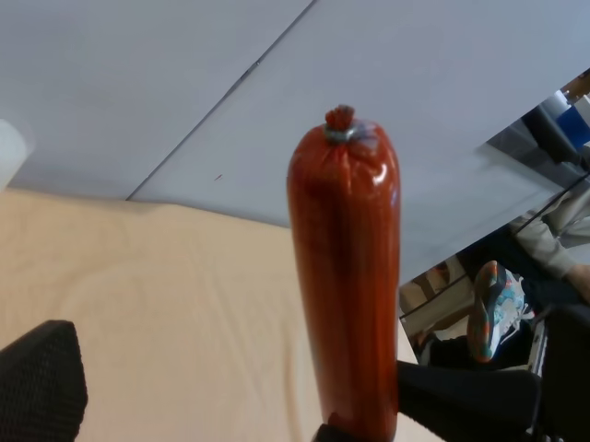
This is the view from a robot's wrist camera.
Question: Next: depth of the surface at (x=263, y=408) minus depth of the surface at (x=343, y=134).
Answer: 45.3cm

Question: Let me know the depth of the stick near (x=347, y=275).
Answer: 14.1cm

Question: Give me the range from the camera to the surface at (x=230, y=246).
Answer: 68.9cm

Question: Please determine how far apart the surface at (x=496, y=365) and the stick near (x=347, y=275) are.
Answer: 176.5cm

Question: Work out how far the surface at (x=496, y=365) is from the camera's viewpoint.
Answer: 174.5cm

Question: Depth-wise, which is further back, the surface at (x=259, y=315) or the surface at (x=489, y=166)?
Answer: the surface at (x=489, y=166)

